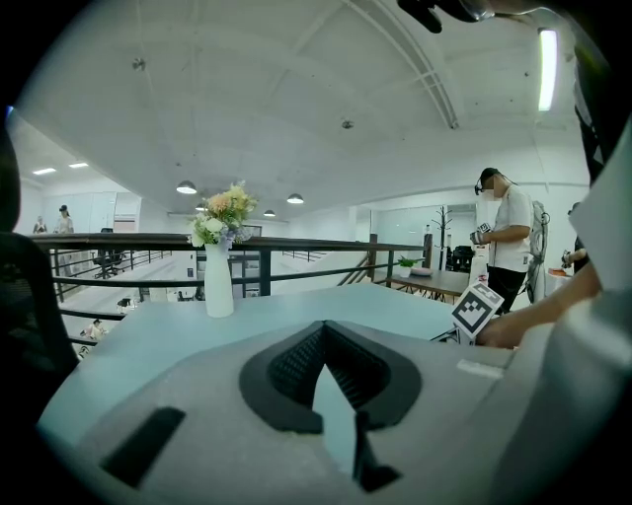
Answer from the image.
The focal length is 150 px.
**Question:** From where this photo was taken, how far away is the point at column 286, row 323?
**Answer:** 0.44 meters.

**Question:** What depth would a depth sensor at the camera report for the point at column 421, row 176?
**Answer:** 2.50 meters.

**Question:** Give me the depth of the point at column 187, row 272.
**Answer:** 4.66 meters.

**Question:** How much is the distance from the point at column 369, row 151 to the point at column 421, row 176?
**Answer:** 1.46 meters.

**Question:** Who is nearer to the camera, the point at column 190, row 265 or the point at column 369, row 151?
**Answer:** The point at column 369, row 151.

